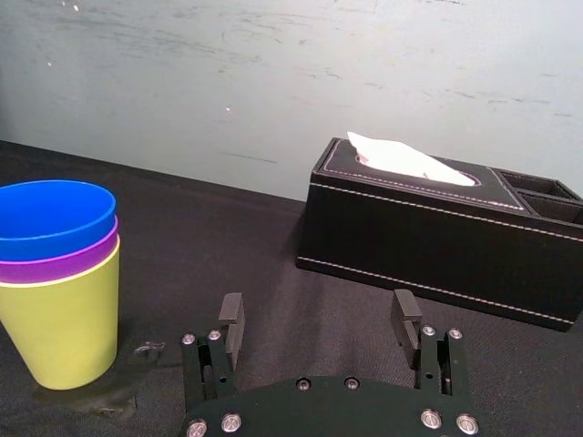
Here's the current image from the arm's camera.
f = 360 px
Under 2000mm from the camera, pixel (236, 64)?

yes

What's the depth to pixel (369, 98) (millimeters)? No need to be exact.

630

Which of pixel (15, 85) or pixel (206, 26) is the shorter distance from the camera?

pixel (206, 26)

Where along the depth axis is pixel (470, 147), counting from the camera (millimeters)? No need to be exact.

627

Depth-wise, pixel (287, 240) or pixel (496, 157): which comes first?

pixel (287, 240)

